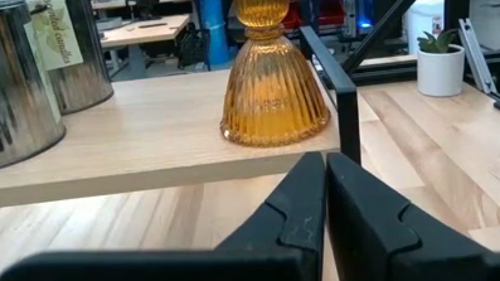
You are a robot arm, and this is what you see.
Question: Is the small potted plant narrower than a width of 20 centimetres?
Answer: yes

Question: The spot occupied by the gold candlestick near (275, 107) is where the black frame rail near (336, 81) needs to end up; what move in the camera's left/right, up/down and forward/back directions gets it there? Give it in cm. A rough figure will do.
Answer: left by 3 centimetres, then down by 1 centimetre, then forward by 1 centimetre

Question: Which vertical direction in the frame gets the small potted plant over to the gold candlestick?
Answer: down

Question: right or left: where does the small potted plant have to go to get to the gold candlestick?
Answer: left

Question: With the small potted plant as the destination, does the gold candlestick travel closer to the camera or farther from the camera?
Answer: farther

